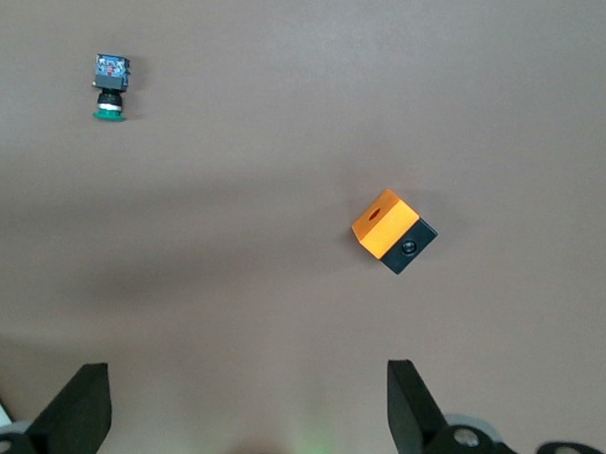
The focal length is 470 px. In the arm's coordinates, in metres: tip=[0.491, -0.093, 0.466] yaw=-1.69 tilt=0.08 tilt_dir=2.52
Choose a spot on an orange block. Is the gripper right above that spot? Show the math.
Orange block: at (390, 216)
Going straight down, the gripper lands at: (281, 176)
Error right in the picture ≈ 0.130 m
Error up in the picture ≈ -0.039 m
Picture right, in the arm's axes = (cos(yaw), sin(yaw)) = (cos(-1.69), sin(-1.69)) = (-0.119, -0.993)
Picture up, in the arm's axes = (-sin(yaw), cos(yaw)) = (0.993, -0.119)
Move = error right × picture right + error up × picture up = 0.130 × (-0.119, -0.993) + (-0.039) × (0.993, -0.119) = (-0.054, -0.124) m
Target = tip + move = (0.491, -0.093) + (-0.054, -0.124) = (0.437, -0.217) m
Length of the move = √((-0.054)² + (-0.124)²) = 0.135 m
Lined up (within 0.02 m)? 0.135 ≥ 0.02, so no
